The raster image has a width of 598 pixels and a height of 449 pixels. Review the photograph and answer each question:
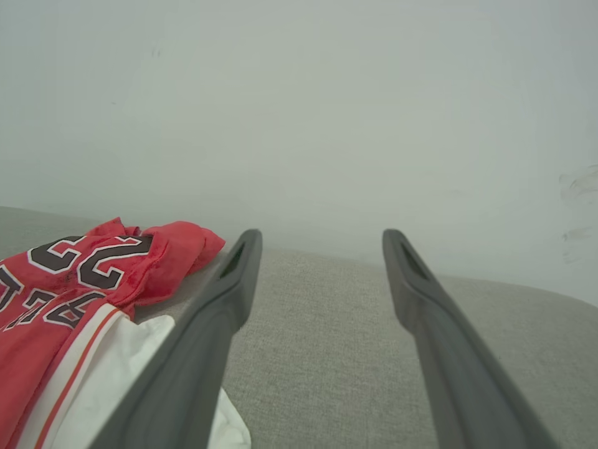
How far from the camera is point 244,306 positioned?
87 millimetres

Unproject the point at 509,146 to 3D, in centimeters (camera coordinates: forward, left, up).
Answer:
(45.9, -33.6, 12.6)

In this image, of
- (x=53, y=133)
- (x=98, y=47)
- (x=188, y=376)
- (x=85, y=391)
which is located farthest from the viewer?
(x=53, y=133)

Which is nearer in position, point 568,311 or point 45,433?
point 45,433

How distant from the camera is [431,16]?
16.50 inches

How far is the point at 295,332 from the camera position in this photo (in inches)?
10.76

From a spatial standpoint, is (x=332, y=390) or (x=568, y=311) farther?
(x=568, y=311)

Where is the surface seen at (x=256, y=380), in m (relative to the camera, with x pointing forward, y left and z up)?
(0.229, 0.031, -0.117)

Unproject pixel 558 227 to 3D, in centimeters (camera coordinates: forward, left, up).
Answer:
(48.8, -44.9, -0.6)

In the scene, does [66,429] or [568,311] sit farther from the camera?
[568,311]

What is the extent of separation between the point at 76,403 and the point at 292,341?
0.16m

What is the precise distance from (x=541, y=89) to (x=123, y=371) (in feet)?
2.01

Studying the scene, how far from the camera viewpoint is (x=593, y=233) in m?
0.48

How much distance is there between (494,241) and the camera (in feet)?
1.72

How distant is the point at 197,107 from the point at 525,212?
0.61m

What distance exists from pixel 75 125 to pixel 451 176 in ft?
2.42

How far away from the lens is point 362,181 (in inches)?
21.10

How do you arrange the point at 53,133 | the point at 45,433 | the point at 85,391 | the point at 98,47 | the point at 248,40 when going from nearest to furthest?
1. the point at 45,433
2. the point at 85,391
3. the point at 248,40
4. the point at 98,47
5. the point at 53,133

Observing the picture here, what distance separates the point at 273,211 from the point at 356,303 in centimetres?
32.2

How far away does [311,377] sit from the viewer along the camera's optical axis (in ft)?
0.77

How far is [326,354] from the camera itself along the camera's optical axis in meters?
0.25

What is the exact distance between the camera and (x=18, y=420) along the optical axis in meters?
0.17

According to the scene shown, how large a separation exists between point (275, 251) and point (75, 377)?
0.25 meters
